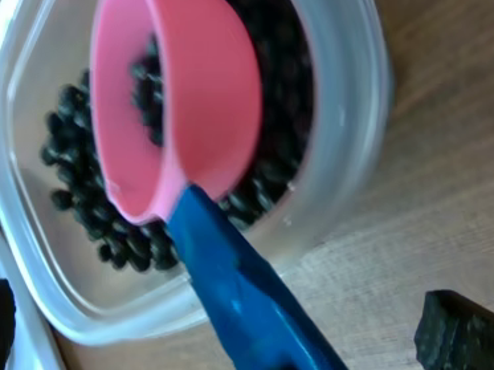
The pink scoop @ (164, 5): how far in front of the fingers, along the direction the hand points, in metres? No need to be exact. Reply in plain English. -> Projected onto the approach axis, the distance from the fingertips to the pink scoop @ (164, 5) comes to 0.04 metres.
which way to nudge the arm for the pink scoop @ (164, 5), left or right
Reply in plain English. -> Compared with the jaws, the pink scoop @ (164, 5) is off to the left.
